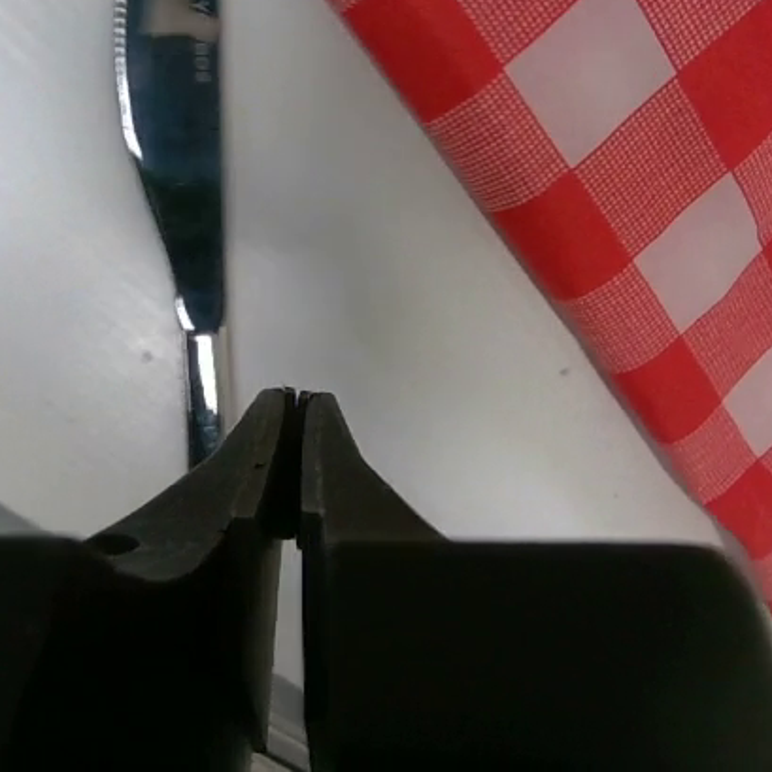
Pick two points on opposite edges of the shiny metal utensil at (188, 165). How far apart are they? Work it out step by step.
Real size ≈ 1.9 cm
Endpoints: (136, 166), (221, 165)
Apparent size = sqrt((221 - 136)^2 + (166 - 165)^2) = 85 px
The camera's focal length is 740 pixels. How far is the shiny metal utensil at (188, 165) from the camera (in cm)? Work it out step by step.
Distance = focal length * real size / apparent size = 740 * 1.9 / 85 = 16.5 cm
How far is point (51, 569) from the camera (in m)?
0.03
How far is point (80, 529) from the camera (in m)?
0.21
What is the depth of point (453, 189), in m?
0.18
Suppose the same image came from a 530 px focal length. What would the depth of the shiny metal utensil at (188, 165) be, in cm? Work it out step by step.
Distance = focal length * real size / apparent size = 530 * 1.9 / 85 = 11.8 cm
